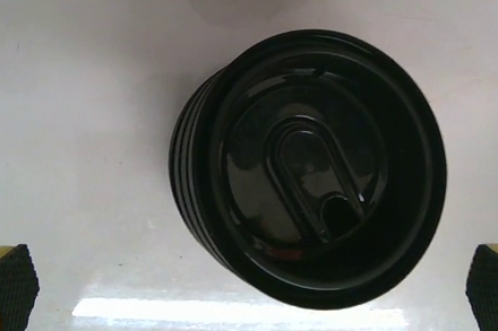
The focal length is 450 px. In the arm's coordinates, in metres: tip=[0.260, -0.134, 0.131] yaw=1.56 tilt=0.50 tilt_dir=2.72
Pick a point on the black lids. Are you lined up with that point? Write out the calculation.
Black lids: pixel (308, 182)
Going straight down, the gripper lands at: (218, 218)
Error right in the image ~ 0.035 m
Error up in the image ~ 0.006 m
Image right, in the arm's axes = (cos(yaw), sin(yaw)) = (cos(1.56), sin(1.56)) = (0.011, 1.000)
Image up, in the arm's axes = (-sin(yaw), cos(yaw)) = (-1.000, 0.011)
Move = error right * image right + error up * image up = 0.035 * (0.011, 1.000) + 0.006 * (-1.000, 0.011) = (-0.006, 0.035) m
New position = tip + move = (0.260, -0.134) + (-0.006, 0.035) = (0.254, -0.099) m
Length of the move = sqrt((-0.006)**2 + 0.035**2) = 0.036 m
Lined up (within 0.02 m)? 0.036 >= 0.02, so no
